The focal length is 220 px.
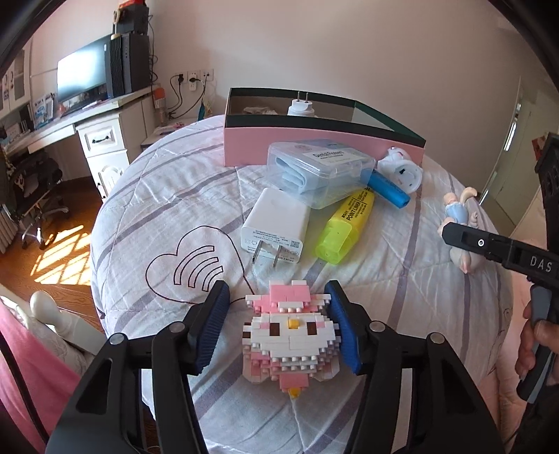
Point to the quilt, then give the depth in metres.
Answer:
(168, 196), 0.175 metres

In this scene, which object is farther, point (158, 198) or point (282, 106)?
point (282, 106)

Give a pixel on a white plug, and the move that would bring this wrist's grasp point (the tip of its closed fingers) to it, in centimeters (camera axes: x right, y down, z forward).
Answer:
[301, 107], offset (3.8, -21.2, 14.1)

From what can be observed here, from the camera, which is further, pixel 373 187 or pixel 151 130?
pixel 151 130

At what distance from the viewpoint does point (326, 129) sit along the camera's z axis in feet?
0.710

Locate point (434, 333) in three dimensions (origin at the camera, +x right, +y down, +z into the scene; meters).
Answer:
(0.064, 0.042, 0.061)

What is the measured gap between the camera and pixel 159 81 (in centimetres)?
100.1

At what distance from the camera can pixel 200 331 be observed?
72 mm

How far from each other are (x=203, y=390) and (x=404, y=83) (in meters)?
1.925

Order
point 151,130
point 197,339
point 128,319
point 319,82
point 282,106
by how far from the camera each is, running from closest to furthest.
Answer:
1. point 197,339
2. point 128,319
3. point 282,106
4. point 151,130
5. point 319,82

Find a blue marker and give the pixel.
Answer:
[388,189]

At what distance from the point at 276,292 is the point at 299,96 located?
418 millimetres

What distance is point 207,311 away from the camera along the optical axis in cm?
8.5

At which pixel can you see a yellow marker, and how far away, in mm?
[346, 224], 146 mm

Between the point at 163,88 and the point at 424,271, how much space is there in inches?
61.29

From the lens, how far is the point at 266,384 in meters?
0.082

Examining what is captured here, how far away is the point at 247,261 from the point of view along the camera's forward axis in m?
0.133

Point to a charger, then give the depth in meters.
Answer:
[276,224], 0.135 meters

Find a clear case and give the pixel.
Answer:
(314,168)

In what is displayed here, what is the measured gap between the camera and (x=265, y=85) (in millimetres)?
1163

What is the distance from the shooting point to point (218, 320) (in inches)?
3.68

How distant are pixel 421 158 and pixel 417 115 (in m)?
1.699

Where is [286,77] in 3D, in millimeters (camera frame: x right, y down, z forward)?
(72, -982, 1135)
